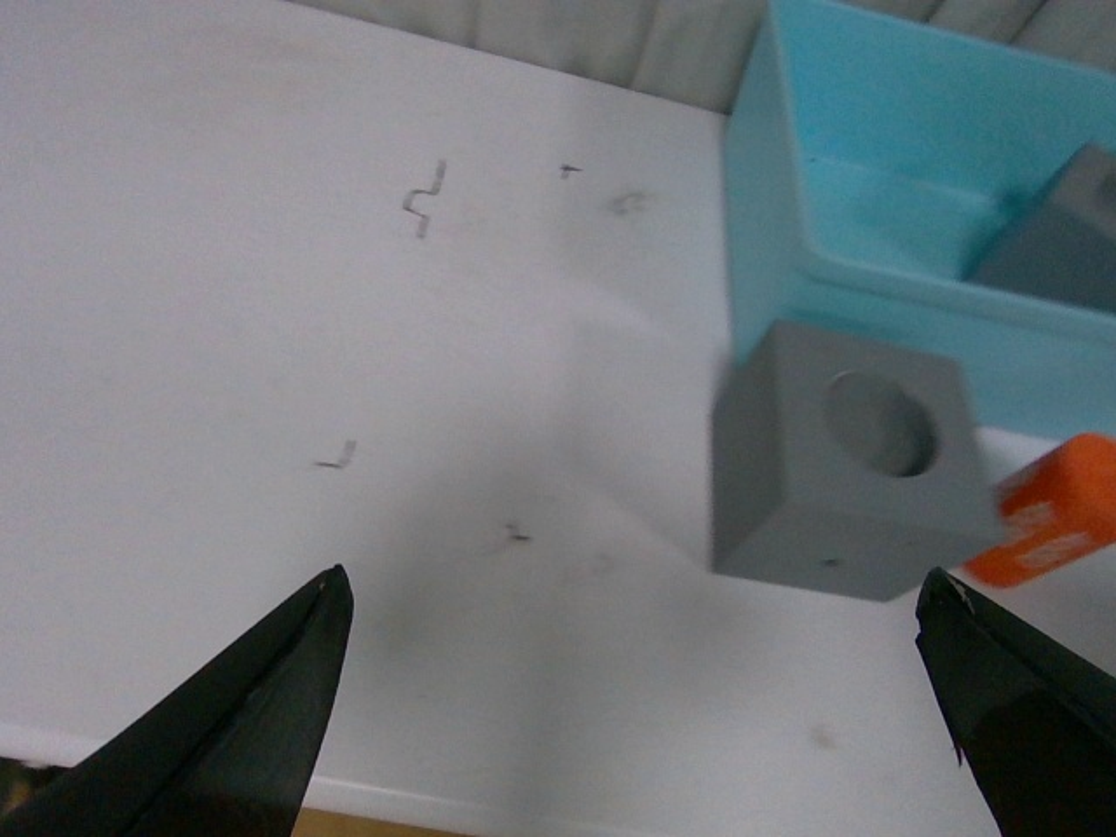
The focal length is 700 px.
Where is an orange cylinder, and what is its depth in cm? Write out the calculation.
Pixel: (1059, 501)
Edges: (1023, 467), (1067, 563)
Apparent size = sqrt((1067 - 1023)^2 + (563 - 467)^2) = 106 px
Real size ≈ 4.6 cm
Depth = focal length * real size / apparent size = 700 * 4.6 / 106 = 30.4 cm
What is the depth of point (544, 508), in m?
0.324
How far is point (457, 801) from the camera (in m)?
0.256
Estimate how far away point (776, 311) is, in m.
0.337
